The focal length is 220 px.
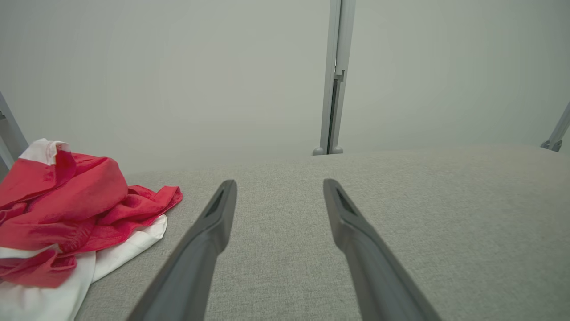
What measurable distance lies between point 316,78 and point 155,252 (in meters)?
0.639

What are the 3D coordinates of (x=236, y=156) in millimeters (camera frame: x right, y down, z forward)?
(-177, -51, 785)

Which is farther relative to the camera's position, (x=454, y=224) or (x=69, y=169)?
(x=454, y=224)

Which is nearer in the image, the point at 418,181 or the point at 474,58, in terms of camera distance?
the point at 418,181

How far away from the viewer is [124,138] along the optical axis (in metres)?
0.704

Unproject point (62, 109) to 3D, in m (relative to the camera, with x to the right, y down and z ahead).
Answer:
(-0.682, -0.187, 0.632)

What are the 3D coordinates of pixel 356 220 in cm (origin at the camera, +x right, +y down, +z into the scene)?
(2.6, 1.8, 8.0)

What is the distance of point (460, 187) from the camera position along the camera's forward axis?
33.6 cm

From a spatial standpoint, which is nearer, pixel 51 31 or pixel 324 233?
pixel 324 233

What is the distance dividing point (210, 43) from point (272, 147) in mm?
368

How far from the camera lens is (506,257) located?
223 millimetres

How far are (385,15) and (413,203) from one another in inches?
23.85

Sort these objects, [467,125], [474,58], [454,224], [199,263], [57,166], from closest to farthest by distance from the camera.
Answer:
[199,263] → [57,166] → [454,224] → [474,58] → [467,125]

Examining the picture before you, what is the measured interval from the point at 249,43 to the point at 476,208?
644 mm

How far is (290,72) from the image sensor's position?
67.2cm

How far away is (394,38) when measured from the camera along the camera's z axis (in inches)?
25.77

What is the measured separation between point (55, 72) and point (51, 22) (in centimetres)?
13.1

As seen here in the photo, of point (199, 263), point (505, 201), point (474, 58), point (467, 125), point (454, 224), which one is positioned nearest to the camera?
point (199, 263)

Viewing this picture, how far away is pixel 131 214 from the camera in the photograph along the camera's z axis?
0.258 metres

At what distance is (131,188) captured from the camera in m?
0.325

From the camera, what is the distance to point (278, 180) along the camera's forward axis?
371 mm

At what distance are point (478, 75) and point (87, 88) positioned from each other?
127.2 cm

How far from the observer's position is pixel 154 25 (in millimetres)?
567
